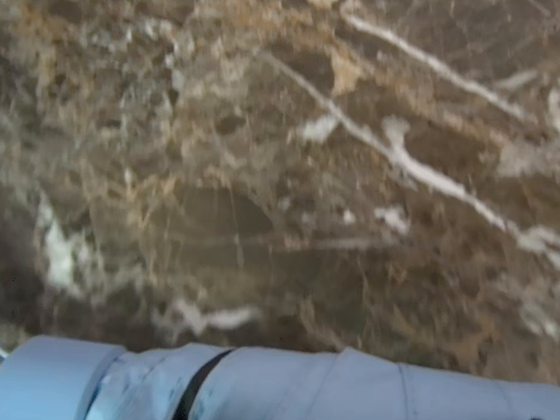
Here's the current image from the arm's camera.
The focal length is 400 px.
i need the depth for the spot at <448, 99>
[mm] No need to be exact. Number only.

152

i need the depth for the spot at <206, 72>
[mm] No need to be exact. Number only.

156

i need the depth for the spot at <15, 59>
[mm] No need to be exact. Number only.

157

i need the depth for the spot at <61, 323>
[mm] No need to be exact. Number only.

134

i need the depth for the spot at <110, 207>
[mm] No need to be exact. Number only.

143

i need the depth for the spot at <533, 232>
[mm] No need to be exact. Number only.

137

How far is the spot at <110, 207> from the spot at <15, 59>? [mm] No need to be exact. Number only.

60

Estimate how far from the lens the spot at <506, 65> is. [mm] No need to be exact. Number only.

156

